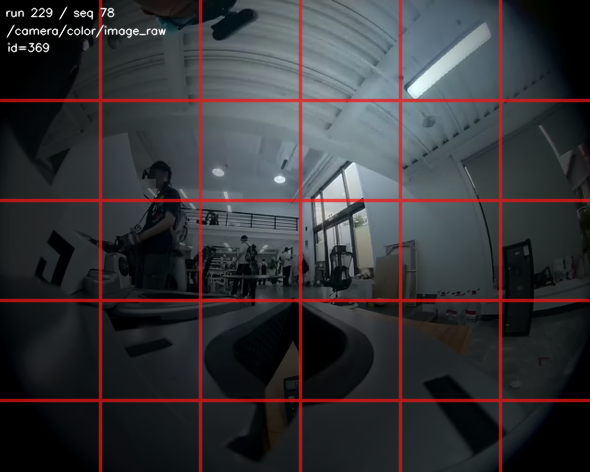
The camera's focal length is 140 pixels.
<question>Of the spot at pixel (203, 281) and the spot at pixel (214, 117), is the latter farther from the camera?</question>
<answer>no</answer>
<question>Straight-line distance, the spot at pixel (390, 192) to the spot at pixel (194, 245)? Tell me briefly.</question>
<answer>Around 6.46m, point to point.</answer>
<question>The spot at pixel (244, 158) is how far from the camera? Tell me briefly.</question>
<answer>Estimated at 4.40m.</answer>
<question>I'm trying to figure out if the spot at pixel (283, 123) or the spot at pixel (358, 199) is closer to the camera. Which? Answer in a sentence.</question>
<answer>The spot at pixel (283, 123) sits closer.</answer>
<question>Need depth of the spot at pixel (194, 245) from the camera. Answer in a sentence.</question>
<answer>The spot at pixel (194, 245) sits about 4.72m away.</answer>
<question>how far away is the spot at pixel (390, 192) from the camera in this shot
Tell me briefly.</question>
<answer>Somewhere near 2.56m.</answer>
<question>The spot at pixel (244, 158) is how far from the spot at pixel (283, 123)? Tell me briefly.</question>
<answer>About 3.80m apart.</answer>
